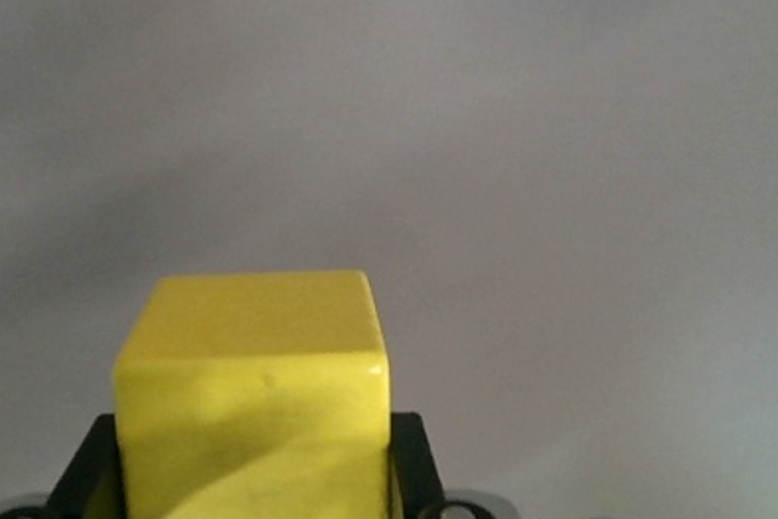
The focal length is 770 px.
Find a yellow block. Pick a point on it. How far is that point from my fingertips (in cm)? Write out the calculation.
Where the fingertips would meet: pixel (258, 448), depth ≈ 16.4 cm
Yellow block: pixel (253, 399), depth ≈ 13.6 cm
Ahead = object depth - fingertip depth = 13.6 - 16.4 = -2.8 cm
Right of the fingertips ≈ 0.1 cm
Down from the fingertips ≈ -1.9 cm
Total distance = sqrt(ahead^2 + right^2 + down^2) = sqrt((-2.8)^2 + 0.1^2 + (-1.9)^2) = 3.4 cm
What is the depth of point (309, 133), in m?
0.350
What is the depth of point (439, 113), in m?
0.353
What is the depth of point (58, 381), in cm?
39.6
